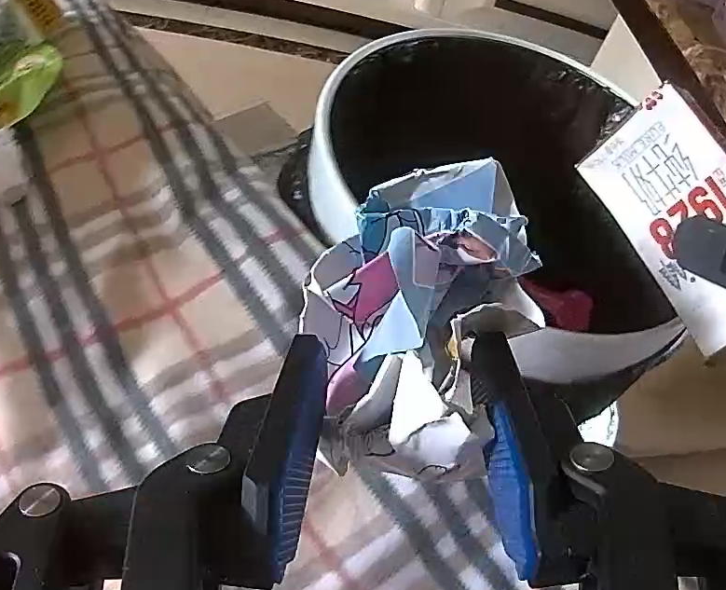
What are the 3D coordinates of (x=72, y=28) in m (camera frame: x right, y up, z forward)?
(-0.159, 0.135, 0.254)

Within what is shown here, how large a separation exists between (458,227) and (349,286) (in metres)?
0.028

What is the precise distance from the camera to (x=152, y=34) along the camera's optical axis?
1.004 metres

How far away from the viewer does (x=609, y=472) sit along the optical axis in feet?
0.247

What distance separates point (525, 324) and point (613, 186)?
86 millimetres

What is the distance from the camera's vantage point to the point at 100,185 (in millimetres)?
208

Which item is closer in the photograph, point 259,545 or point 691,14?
point 259,545

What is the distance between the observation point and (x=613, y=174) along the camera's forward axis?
176 mm

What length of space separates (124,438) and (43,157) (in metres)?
0.121

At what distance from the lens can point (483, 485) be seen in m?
0.176

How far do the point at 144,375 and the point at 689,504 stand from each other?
15.9cm

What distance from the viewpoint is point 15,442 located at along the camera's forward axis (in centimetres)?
15.2

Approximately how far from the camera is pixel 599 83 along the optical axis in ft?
0.951

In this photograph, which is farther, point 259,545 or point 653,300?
point 653,300

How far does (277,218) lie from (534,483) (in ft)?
0.505

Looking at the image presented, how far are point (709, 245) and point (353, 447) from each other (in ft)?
0.385

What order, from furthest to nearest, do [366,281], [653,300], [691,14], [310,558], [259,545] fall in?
[691,14]
[653,300]
[310,558]
[366,281]
[259,545]

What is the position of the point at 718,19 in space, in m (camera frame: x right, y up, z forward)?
(0.428, 0.318, 0.535)

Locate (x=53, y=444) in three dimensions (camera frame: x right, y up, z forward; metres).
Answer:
(-0.095, -0.049, 0.156)

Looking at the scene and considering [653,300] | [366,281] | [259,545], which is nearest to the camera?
[259,545]

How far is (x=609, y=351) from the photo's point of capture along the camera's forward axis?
0.615 feet

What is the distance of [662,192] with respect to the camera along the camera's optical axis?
165mm
